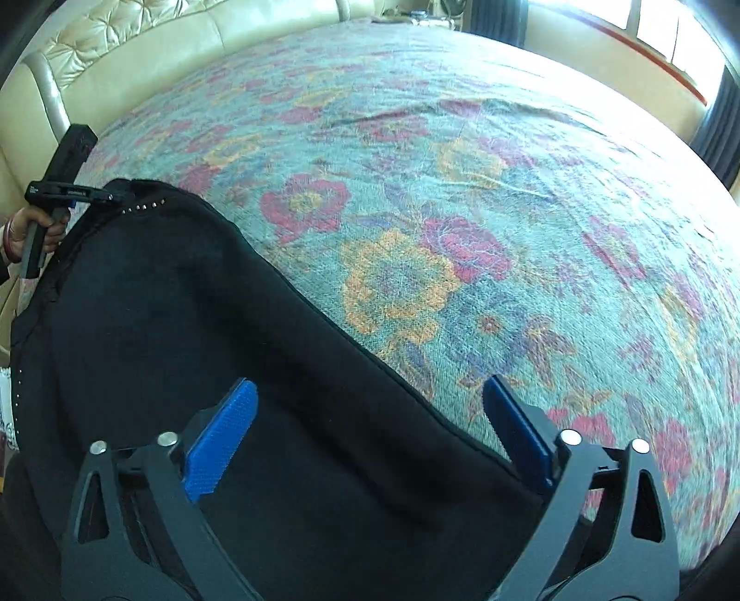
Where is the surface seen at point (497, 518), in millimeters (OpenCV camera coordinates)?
(67, 116, 106)

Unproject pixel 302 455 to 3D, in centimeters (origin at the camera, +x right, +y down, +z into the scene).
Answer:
(-3.6, 8.3, 13.2)

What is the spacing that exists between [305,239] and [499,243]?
5.80 inches

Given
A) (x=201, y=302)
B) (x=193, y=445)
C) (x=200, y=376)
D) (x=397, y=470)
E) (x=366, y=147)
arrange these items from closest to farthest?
(x=193, y=445), (x=397, y=470), (x=200, y=376), (x=201, y=302), (x=366, y=147)

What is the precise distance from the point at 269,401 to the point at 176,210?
8.34 inches

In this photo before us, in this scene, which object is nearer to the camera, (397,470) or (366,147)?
(397,470)

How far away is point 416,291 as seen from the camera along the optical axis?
0.594 ft

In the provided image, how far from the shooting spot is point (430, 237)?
0.664 ft

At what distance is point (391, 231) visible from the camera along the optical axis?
0.206m

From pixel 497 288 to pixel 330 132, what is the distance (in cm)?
24.9

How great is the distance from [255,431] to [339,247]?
5.29 inches

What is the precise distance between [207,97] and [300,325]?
2.066ft

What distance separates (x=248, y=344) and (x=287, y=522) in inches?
4.24

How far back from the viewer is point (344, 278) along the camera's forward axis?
188mm

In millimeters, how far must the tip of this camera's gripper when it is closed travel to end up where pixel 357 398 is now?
22

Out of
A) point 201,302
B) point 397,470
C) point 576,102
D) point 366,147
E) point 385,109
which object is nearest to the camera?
point 397,470

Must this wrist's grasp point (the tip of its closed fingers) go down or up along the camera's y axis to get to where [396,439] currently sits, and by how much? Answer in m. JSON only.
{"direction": "down", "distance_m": 0.035}

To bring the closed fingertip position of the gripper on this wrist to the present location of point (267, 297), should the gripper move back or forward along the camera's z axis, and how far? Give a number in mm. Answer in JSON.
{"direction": "forward", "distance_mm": 41}

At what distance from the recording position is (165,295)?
0.180 m

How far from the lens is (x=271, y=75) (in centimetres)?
44.8

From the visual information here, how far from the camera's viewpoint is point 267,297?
170 mm

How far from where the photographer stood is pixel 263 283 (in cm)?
17.5

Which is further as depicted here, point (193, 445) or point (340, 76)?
point (340, 76)

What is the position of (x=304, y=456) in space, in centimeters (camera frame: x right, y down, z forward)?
(-3.5, 8.4, 13.2)

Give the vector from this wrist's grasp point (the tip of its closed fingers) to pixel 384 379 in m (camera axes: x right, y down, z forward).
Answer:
(0.006, 0.006, 0.018)

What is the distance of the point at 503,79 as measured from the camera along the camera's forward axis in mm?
403
